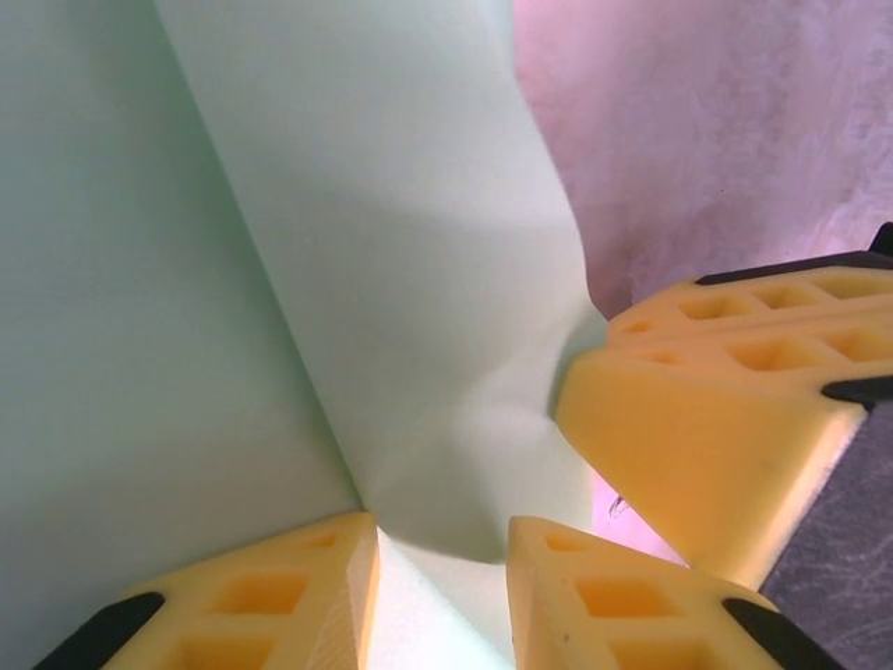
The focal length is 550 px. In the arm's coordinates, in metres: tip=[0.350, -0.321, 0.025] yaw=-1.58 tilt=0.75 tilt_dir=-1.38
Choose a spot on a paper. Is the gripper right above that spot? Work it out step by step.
Paper: pixel (377, 140)
Spot straight below the gripper: (427, 529)
Offset right in the picture: about -0.007 m
Offset up in the picture: about 0.065 m
Picture right, in the arm's axes = (cos(yaw), sin(yaw)) = (cos(-1.58), sin(-1.58)) = (-0.009, -1.000)
Picture up, in the arm's axes = (-sin(yaw), cos(yaw)) = (1.000, -0.009)
Move = offset right * picture right + offset up * picture up = -0.007 * (-0.009, -1.000) + 0.065 * (1.000, -0.009) = (0.065, 0.006) m
Goal = tip + move = (0.350, -0.321) + (0.065, 0.006) = (0.415, -0.315) m
Distance to move = sqrt(0.065^2 + 0.006^2) = 0.065 m
Lined up (within 0.02 m)? 0.065 >= 0.02, so no
